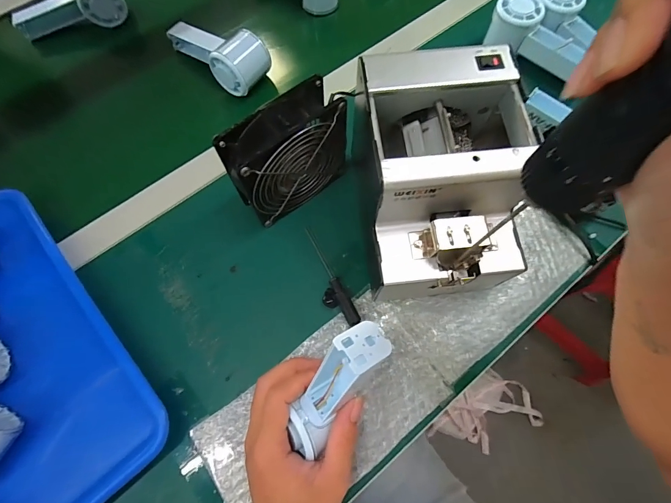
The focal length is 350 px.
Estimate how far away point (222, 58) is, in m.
0.425
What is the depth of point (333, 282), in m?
0.356
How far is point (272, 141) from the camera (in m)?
0.327
